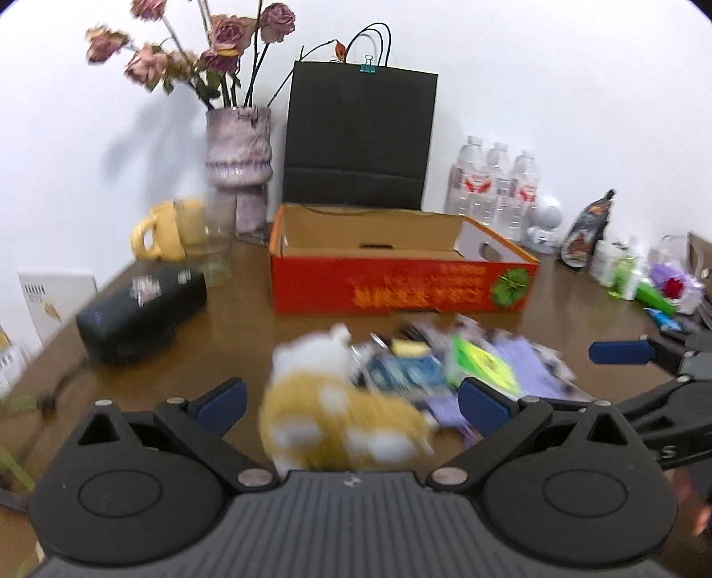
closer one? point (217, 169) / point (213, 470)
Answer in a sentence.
Looking at point (217, 169) and point (213, 470), the camera sits closer to point (213, 470).
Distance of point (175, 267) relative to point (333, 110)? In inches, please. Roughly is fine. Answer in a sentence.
Point (333, 110) and point (175, 267) are 14 inches apart.
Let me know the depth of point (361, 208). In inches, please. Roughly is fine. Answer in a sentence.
Point (361, 208) appears at a camera distance of 23 inches.
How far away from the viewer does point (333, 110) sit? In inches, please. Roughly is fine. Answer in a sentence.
The distance between the lens and point (333, 110) is 20 inches.
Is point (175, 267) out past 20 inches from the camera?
No.
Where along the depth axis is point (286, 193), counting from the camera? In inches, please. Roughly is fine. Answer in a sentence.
From the viewpoint of this photo, point (286, 193) is 22 inches away.
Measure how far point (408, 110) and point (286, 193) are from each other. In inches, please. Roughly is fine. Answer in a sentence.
A straight line from point (408, 110) to point (286, 193) would be 10 inches long.
